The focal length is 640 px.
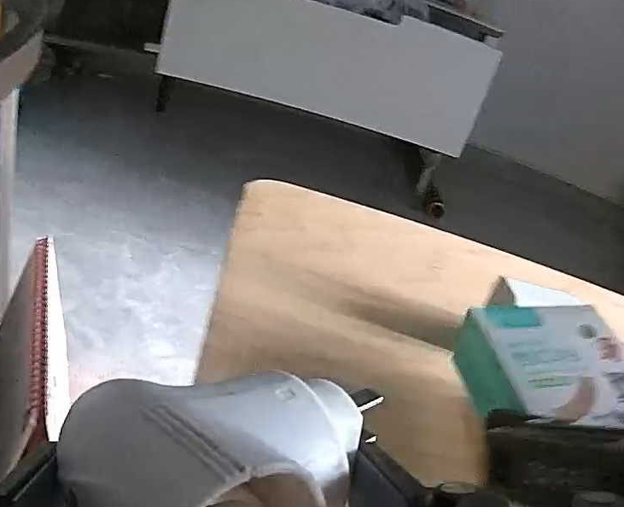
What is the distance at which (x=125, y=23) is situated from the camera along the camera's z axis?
123.0 centimetres

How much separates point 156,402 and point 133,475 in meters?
0.015

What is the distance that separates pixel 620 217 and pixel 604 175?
124mm

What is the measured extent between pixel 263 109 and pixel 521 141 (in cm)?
65.4

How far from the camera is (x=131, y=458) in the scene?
4.09 inches

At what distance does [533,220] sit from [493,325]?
128.9cm

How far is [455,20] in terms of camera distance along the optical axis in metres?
1.092

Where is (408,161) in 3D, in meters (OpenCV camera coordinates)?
(0.228, -0.215, 1.476)

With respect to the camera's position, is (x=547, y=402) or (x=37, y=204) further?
(x=37, y=204)

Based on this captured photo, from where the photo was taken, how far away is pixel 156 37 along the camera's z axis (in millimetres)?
1146

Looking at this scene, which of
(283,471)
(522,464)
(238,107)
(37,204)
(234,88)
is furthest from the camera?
(238,107)

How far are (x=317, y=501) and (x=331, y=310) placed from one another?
8.02 inches

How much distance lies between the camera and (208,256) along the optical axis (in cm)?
95.7

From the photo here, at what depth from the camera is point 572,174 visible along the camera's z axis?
1.589 m

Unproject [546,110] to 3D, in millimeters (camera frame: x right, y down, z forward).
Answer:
(593, -361, 1500)

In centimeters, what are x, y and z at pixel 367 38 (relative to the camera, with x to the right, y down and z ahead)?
(9.9, -35.4, 101.6)

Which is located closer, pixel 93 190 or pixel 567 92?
pixel 93 190

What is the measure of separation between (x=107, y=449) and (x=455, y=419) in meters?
0.200

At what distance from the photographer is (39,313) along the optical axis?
0.496m

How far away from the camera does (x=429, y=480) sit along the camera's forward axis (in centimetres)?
23.9

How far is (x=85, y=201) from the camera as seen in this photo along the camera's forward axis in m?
0.975

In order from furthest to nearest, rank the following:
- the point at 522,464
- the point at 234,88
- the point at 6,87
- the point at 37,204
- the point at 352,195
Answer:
the point at 352,195
the point at 234,88
the point at 37,204
the point at 6,87
the point at 522,464

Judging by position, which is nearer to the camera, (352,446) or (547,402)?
(352,446)
